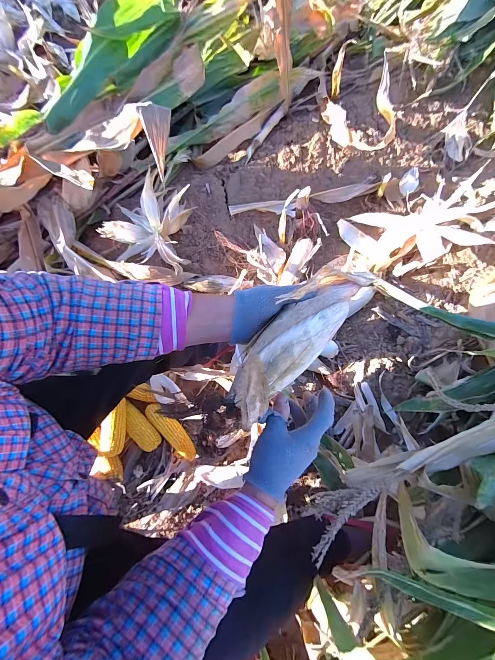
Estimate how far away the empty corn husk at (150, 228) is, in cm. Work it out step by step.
Endpoints: (147, 171), (147, 261)
Real span: about 27.5 cm
Span in the image = 261 - 171 = 90 px
Focal length: about 280 px
Distance = focal length * real span / span in the image = 280 * 27.5 / 90 = 85.6 cm
